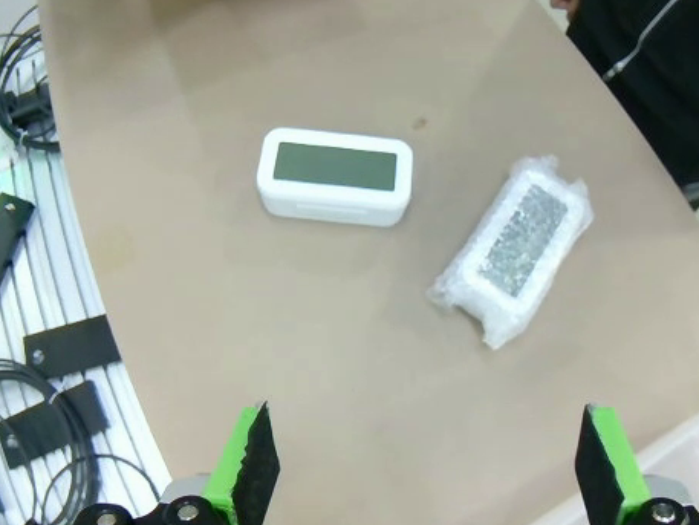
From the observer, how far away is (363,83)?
22.63 inches

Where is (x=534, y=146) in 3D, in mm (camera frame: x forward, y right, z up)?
(557, 195, 124)

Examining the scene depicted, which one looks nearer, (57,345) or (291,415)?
(291,415)

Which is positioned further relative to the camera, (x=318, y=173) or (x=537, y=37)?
(x=537, y=37)

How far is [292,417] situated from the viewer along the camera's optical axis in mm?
458

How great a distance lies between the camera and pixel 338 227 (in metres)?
0.518

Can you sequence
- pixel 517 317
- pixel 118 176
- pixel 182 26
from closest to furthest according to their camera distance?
pixel 517 317
pixel 118 176
pixel 182 26

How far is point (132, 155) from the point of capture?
537mm

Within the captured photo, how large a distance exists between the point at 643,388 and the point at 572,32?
1.743 feet

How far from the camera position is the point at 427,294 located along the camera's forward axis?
0.498 meters

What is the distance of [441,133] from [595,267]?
0.208 m

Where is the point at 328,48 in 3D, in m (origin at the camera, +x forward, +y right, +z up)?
(0.590, -0.027, 0.239)

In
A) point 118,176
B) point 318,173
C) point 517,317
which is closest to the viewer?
point 517,317

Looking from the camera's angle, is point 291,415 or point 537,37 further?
point 537,37

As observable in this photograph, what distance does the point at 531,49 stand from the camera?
1.981 feet

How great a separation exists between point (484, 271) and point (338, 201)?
0.138 meters

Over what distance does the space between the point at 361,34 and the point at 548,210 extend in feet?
0.979

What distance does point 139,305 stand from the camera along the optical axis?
48.5cm

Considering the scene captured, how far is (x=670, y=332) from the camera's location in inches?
19.36

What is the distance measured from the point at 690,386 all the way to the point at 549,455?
17.2 centimetres

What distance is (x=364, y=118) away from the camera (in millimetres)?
560

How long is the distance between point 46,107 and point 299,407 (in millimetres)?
571

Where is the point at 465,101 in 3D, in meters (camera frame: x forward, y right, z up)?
(0.572, 0.124, 0.174)
